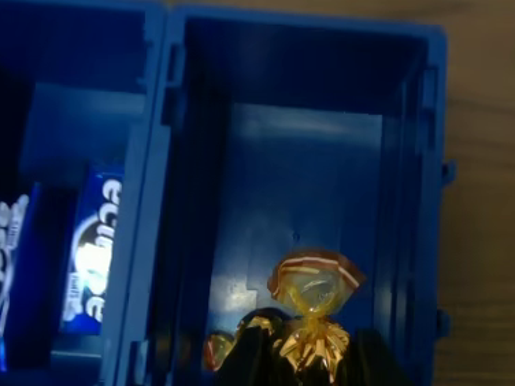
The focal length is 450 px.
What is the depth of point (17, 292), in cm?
18.2
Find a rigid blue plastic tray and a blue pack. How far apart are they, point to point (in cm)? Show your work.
Rigid blue plastic tray: pixel (262, 112), depth ≈ 23.4 cm
Blue pack: pixel (100, 193), depth ≈ 20.0 cm
Gap in the image plane ≈ 8.0 cm
Depth gap = 23.4 - 20.0 = 3.4 cm
Total distance = √(gap in the image plane² + depth gap²) = √(8.0² + 3.4²) = 8.7 cm
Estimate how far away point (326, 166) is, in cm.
23.3
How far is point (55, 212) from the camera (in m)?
0.196
